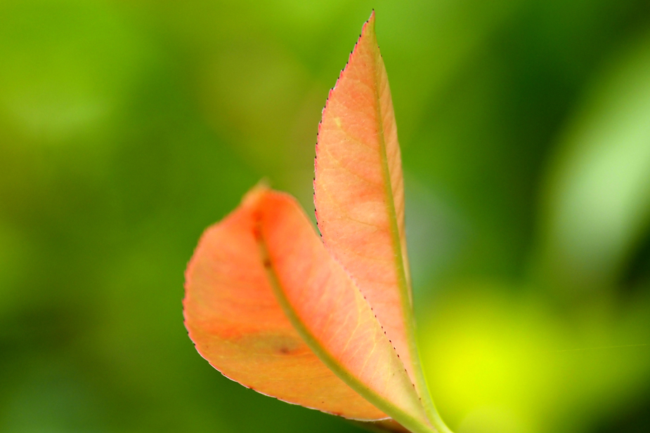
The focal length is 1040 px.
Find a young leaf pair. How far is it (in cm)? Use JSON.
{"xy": [328, 280], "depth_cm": 9.7}
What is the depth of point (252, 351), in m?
0.101
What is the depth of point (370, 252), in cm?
10.9
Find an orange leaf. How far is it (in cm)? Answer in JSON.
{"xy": [366, 191], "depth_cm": 10.7}
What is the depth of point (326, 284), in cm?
9.7
